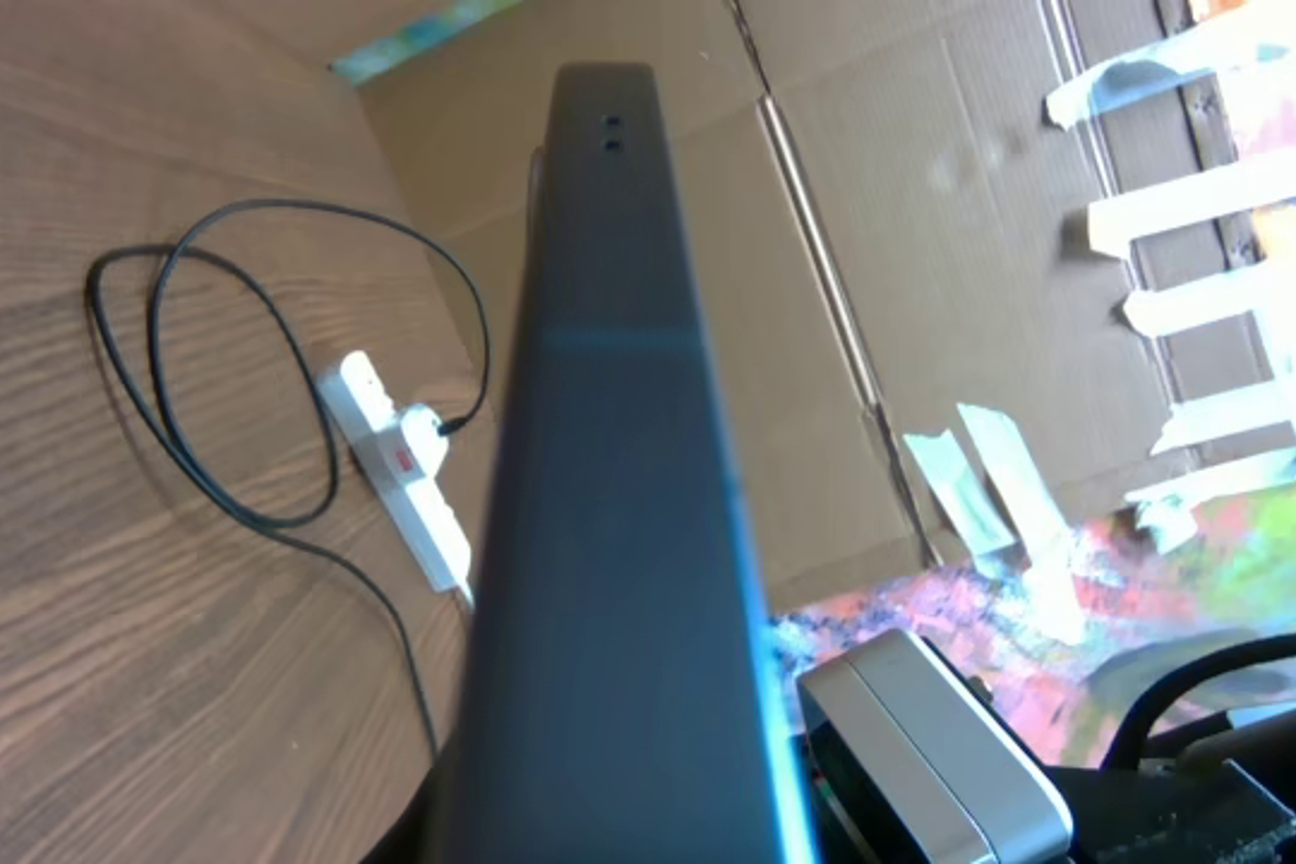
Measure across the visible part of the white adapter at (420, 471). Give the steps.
Physical size ≈ 5.7 cm
Edge pixels: (381, 495), (443, 459)
Apparent size = √((443 - 381)² + (495 - 459)²) = 72 px
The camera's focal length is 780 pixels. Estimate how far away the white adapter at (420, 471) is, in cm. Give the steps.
Depth = focal length × physical size / apparent size = 780 × 5.7 / 72 = 61.8 cm
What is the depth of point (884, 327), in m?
0.918
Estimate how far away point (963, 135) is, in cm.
86.0
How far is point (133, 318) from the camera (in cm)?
41.5
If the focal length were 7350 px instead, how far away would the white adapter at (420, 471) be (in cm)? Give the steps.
Depth = focal length × physical size / apparent size = 7350 × 5.7 / 72 = 581.9 cm
